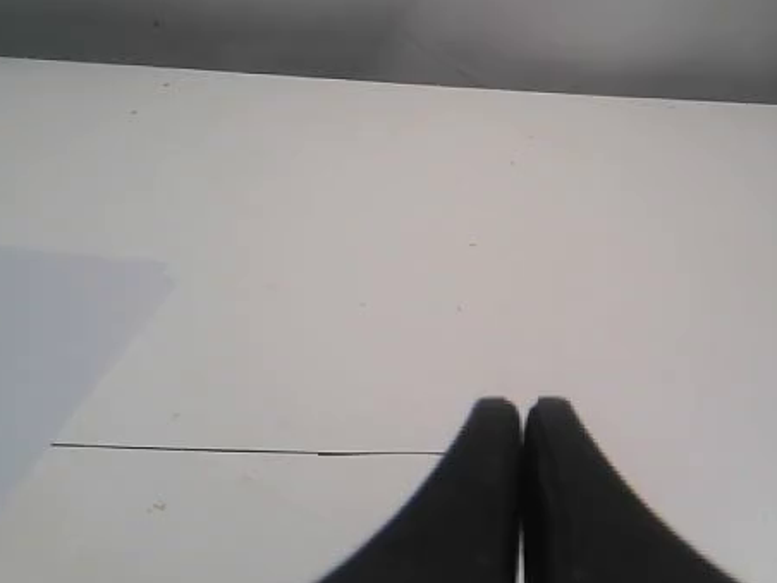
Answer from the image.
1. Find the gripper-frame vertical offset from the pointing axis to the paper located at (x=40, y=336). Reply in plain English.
Move the gripper 9.4 centimeters down.
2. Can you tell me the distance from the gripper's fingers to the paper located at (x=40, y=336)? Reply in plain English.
About 34.9 centimeters.
